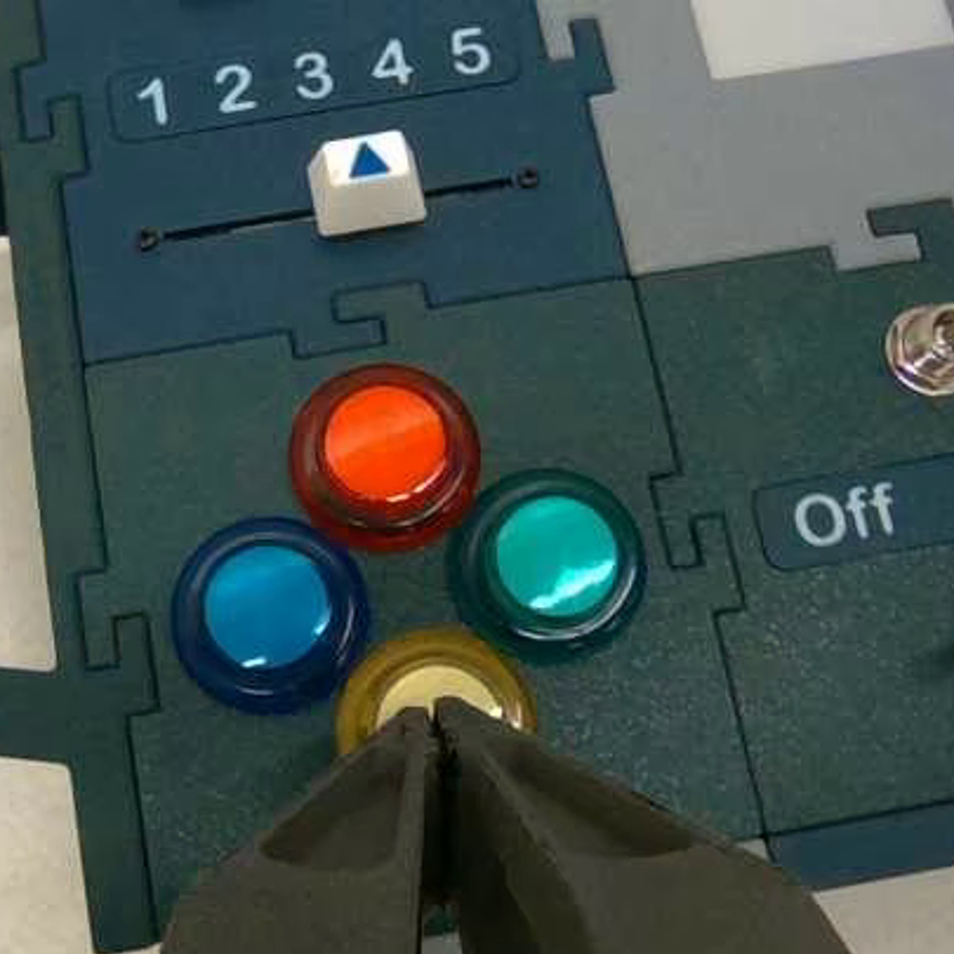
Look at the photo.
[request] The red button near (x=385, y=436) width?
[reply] 3.1 cm
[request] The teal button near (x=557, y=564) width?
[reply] 2.0 cm
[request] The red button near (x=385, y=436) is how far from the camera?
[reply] 16.8 cm
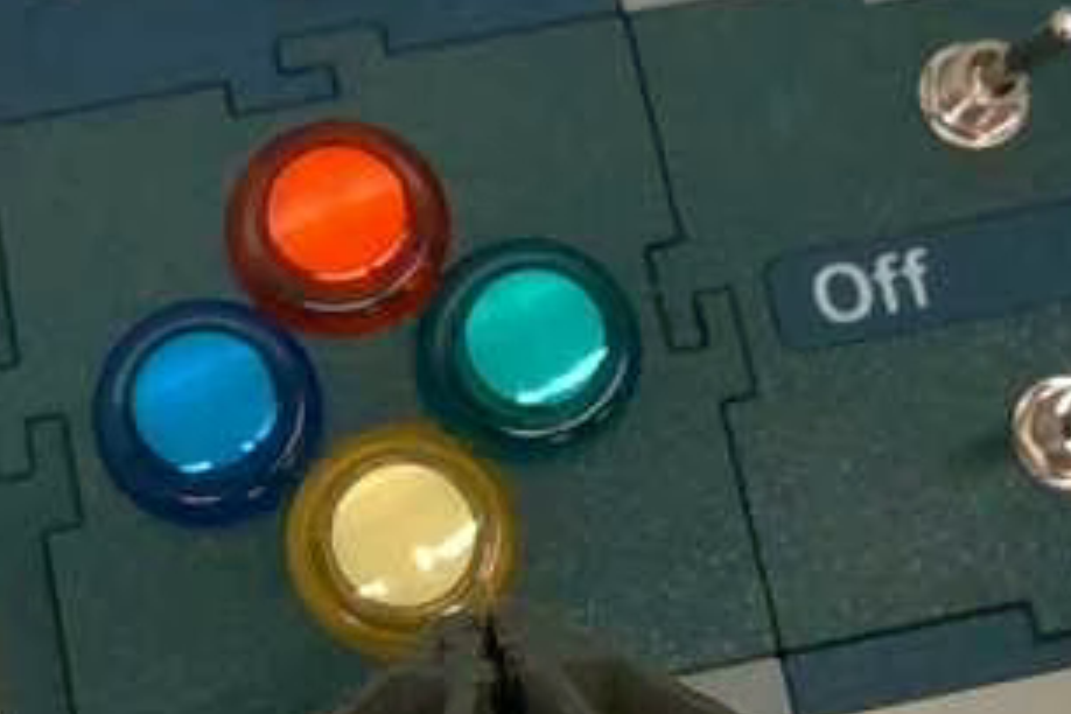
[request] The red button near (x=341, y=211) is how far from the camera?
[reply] 21.7 cm
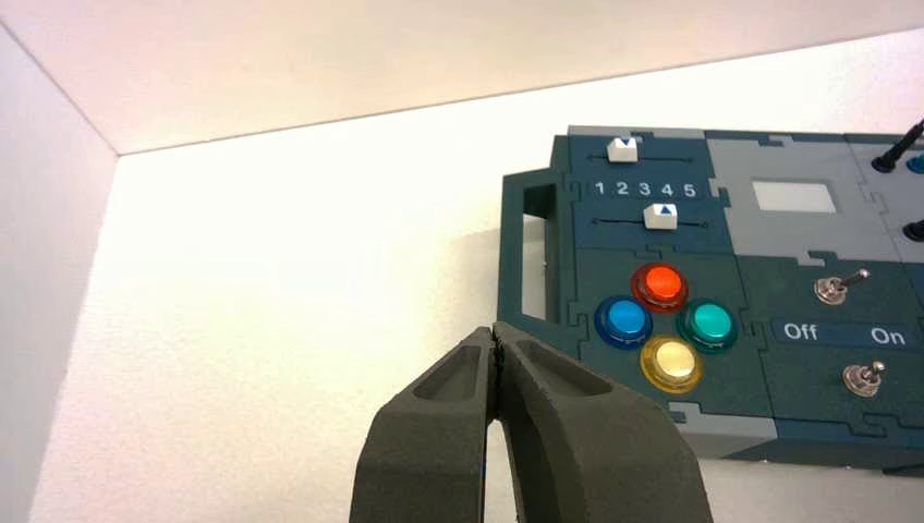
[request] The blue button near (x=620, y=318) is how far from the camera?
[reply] 26.5 cm
